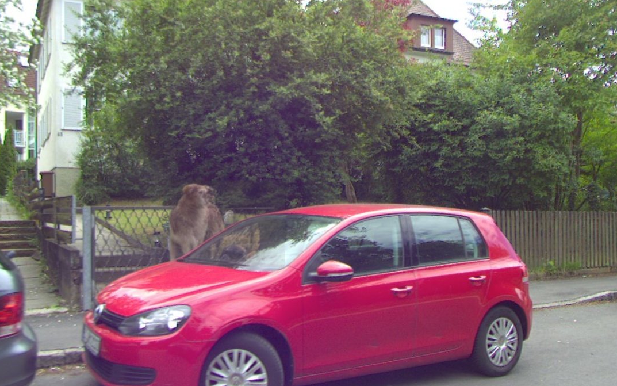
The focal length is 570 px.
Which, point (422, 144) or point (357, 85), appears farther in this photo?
point (422, 144)

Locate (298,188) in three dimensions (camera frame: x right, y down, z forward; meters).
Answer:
(-0.17, -0.06, 9.14)

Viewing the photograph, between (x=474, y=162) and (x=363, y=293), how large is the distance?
344 inches

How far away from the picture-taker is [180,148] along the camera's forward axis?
876cm

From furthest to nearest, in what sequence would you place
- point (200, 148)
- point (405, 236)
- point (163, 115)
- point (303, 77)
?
point (200, 148), point (163, 115), point (303, 77), point (405, 236)

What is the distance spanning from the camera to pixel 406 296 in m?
4.57

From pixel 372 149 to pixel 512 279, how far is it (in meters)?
9.68

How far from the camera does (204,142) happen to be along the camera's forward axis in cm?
836

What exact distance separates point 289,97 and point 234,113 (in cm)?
98

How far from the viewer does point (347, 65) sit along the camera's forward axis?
8945 mm

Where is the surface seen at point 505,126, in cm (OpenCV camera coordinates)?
(404, -132, 1218)

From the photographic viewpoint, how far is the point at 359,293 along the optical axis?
14.1ft

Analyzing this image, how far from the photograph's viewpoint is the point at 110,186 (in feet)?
58.1

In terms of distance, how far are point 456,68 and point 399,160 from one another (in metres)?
2.28

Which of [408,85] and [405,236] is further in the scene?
[408,85]

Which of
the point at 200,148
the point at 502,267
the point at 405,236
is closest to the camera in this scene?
the point at 405,236

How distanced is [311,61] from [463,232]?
4191 millimetres

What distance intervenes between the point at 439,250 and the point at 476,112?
7.52 meters

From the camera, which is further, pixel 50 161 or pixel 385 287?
pixel 50 161

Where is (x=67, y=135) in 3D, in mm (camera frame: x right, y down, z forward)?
(-8371, -1920, 19020)

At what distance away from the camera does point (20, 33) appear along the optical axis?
5.59m

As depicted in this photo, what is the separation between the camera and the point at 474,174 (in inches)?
484

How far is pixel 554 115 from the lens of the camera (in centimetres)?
1208
